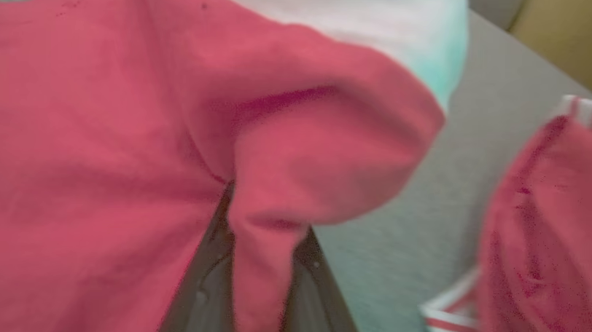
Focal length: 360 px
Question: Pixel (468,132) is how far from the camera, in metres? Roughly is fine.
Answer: 0.21 m

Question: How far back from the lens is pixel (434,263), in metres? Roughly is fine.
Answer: 0.17 m

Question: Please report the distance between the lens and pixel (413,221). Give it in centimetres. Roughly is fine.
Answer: 17 cm

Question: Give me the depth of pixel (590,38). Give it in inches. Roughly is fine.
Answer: 15 in

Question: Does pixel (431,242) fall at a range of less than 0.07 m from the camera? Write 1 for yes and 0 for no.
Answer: 0

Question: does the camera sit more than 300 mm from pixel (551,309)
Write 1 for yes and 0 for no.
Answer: 0

